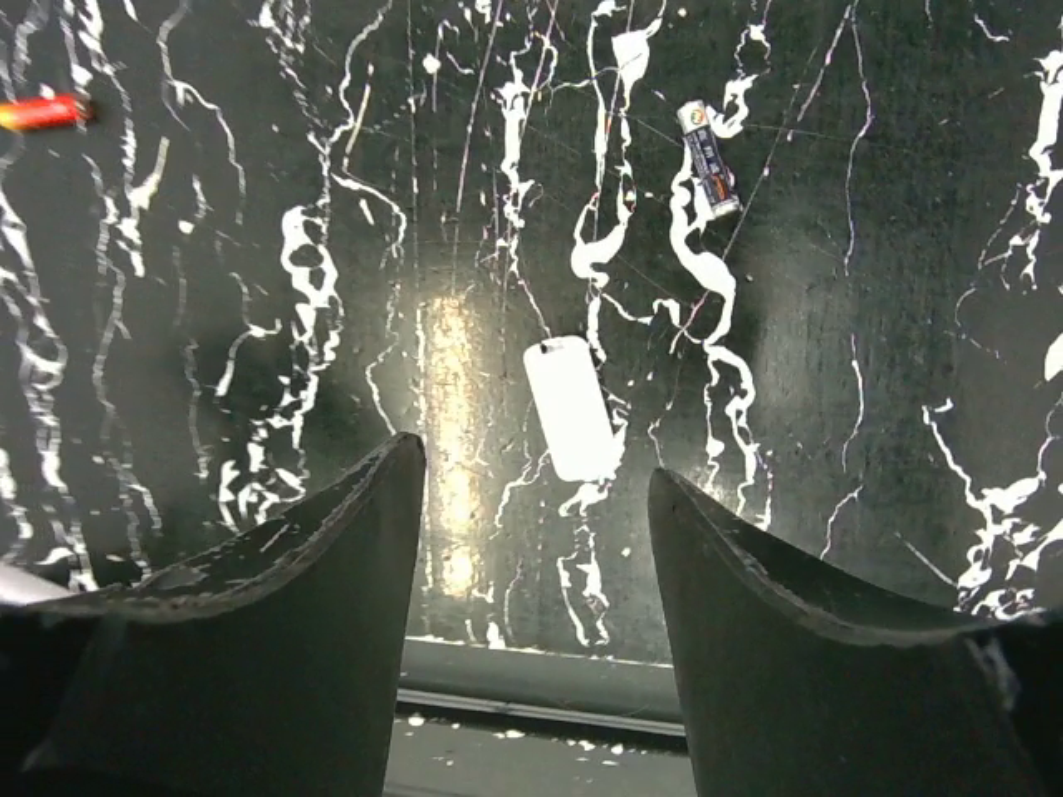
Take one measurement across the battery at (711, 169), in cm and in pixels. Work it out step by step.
Physical size ≈ 4.4 cm
Endpoints: (687, 102), (727, 213)
Size in the image = √((727 − 687)² + (213 − 102)²) = 118 px
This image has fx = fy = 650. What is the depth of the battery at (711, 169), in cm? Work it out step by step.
Distance = focal length × physical size ÷ size in the image = 650 × 4.4 ÷ 118 = 24.2 cm
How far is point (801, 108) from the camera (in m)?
0.237
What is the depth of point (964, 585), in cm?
25.7
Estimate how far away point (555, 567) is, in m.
0.292
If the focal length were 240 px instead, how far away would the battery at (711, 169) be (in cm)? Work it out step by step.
Distance = focal length × physical size ÷ size in the image = 240 × 4.4 ÷ 118 = 8.9 cm
